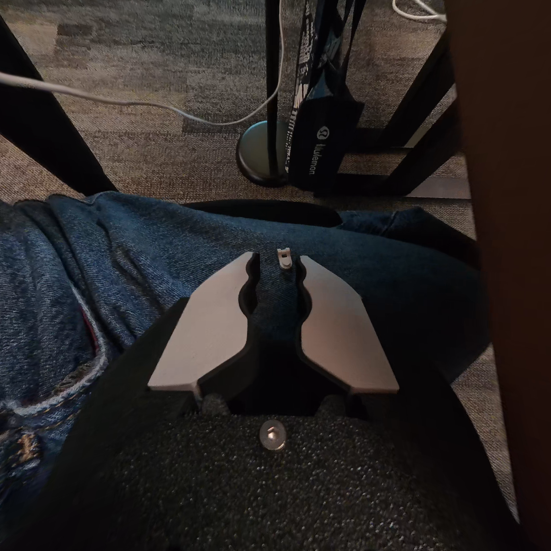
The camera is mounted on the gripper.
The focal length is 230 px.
Find the real distance, not the image one, between the dark bag at column 325, row 143 and the point at column 353, row 380. Reply in plain English. About 546mm, straight-line.
What distance is the point at column 353, row 380 from the camera at? Reply in plain English. Somewhere near 64mm.
What's the depth to the dark bag at column 325, row 143? Reply in plain English. Estimated at 501mm.
How much distance separates the camera from the point at column 0, row 117? Reply in plain English. 148mm from the camera.
200mm: is the point at column 167, row 235 farther than that from the camera? (Y/N) N
